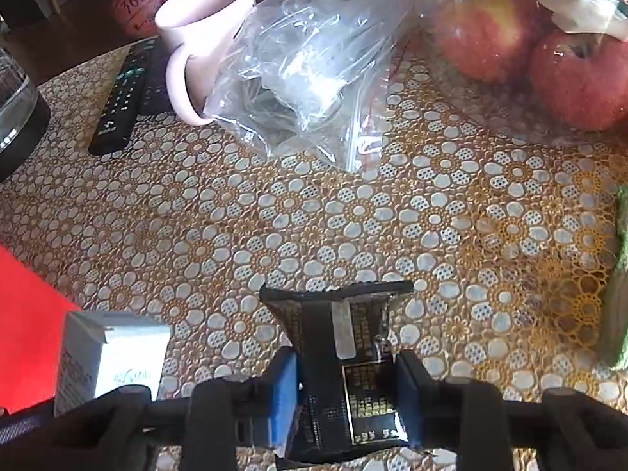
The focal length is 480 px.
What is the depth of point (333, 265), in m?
0.29
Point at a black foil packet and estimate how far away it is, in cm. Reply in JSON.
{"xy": [346, 418], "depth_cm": 12.1}
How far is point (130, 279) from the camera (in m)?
0.31
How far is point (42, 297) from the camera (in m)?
0.25
